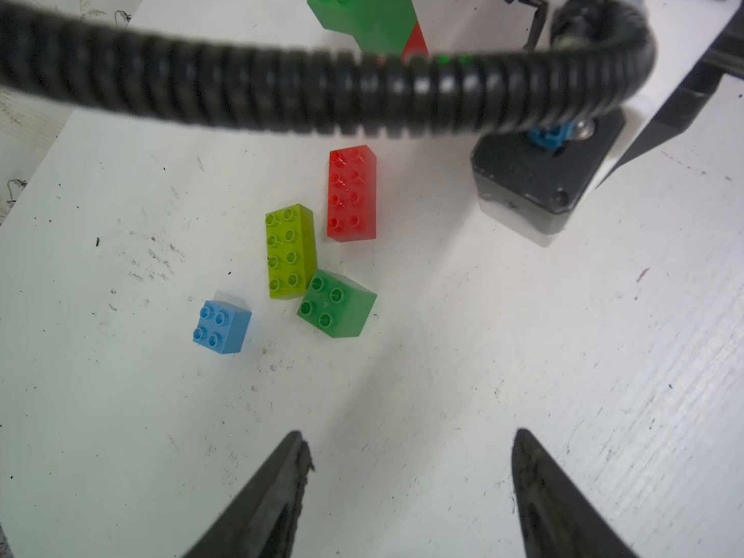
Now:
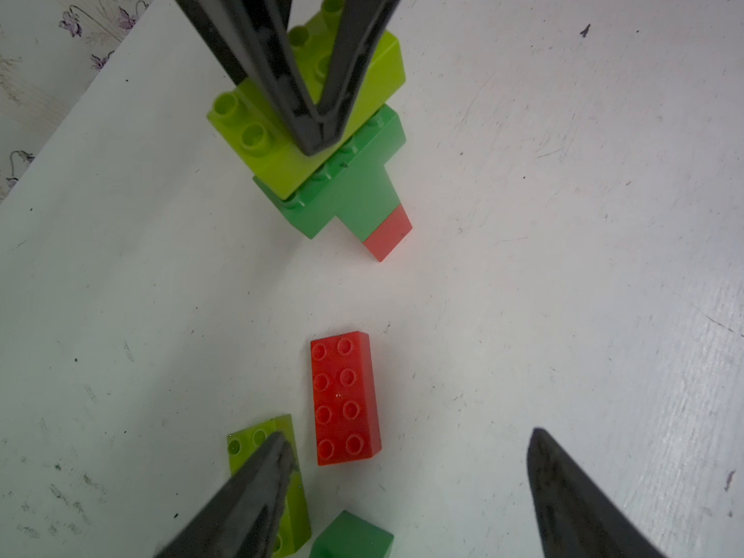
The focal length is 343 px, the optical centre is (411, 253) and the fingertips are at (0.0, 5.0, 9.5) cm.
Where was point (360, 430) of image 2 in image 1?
[359, 213]
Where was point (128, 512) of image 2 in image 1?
[198, 269]
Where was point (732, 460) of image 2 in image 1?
[649, 260]
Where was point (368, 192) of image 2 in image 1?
out of view
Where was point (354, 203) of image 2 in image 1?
[385, 10]
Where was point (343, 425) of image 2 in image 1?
[347, 209]
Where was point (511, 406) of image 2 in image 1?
[480, 214]
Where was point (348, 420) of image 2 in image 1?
[352, 206]
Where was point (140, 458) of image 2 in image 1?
[207, 235]
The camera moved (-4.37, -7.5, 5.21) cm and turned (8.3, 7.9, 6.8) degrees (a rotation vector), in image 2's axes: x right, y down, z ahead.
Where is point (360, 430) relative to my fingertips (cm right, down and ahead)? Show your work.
In image 1: (359, 213)
Lens distortion: small, but non-square pixels can throw off triangulation
Depth by eye: about 18.7 cm
Right of the camera: about -2.8 cm
Down from the camera: about 9.1 cm
Offset = (right, down, depth) - fingertips = (-2.8, 9.1, 18.7) - (0.0, 5.0, 9.5) = (-2.8, 4.1, 9.2) cm
Would closing now pinch that exact spot? no
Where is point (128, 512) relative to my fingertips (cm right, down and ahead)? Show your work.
In image 1: (198, 269)
Lens distortion: small, but non-square pixels can throw off triangulation
Depth by eye: about 21.8 cm
Right of the camera: about -18.1 cm
Down from the camera: about 15.5 cm
Offset = (right, down, depth) - fingertips = (-18.1, 15.5, 21.8) - (0.0, 5.0, 9.5) = (-18.1, 10.5, 12.3) cm
Would closing now pinch that exact spot? no
